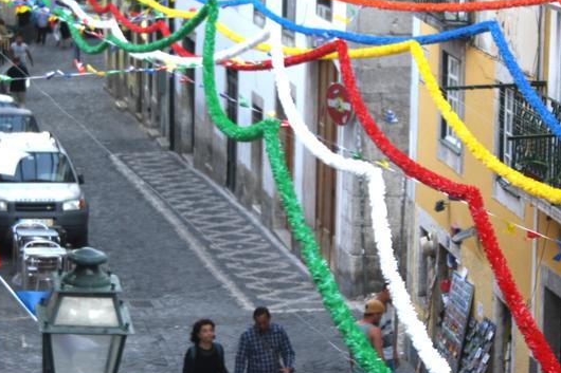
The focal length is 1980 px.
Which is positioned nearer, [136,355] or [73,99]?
[136,355]

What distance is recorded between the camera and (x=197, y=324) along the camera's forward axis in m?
18.5

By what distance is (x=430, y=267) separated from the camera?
23.6 m

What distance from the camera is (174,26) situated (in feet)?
128

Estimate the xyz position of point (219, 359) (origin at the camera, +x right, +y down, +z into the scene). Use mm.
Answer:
(-564, 1609, 18393)

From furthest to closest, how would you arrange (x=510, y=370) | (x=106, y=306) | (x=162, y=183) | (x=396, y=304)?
1. (x=162, y=183)
2. (x=510, y=370)
3. (x=396, y=304)
4. (x=106, y=306)

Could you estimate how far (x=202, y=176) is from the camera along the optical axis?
37.5 meters

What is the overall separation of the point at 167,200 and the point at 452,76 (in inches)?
501

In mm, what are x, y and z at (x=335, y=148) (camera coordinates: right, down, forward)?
(791, -553, 28703)

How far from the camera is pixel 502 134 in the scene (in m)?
20.1

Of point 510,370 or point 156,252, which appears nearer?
point 510,370

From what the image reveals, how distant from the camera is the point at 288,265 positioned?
29.0 meters

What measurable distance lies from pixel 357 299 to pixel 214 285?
2.02 metres

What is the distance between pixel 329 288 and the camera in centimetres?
1190

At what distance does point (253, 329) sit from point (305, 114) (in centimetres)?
1215

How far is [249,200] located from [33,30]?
2993cm

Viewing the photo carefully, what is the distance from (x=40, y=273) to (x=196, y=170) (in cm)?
1290

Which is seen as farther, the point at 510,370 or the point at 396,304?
the point at 510,370

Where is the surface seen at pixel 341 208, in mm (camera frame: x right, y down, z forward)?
(857, 313, 27856)

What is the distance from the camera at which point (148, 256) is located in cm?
2939

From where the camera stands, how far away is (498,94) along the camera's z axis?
67.2ft

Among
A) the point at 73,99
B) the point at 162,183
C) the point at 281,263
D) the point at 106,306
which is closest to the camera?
the point at 106,306

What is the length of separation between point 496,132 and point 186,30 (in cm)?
339
